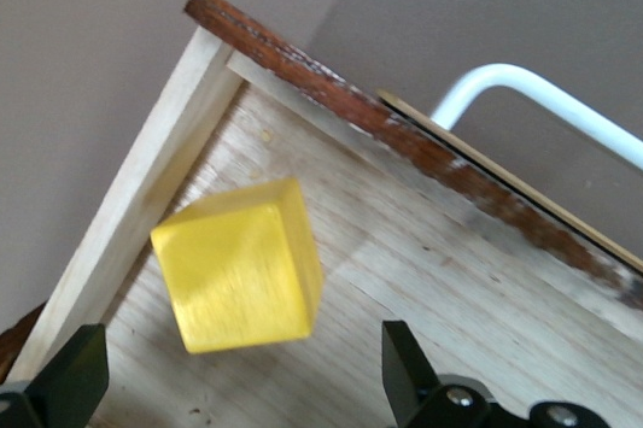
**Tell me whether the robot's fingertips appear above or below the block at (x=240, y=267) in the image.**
Below.

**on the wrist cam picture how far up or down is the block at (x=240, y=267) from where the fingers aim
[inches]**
Up by 0.9 inches.

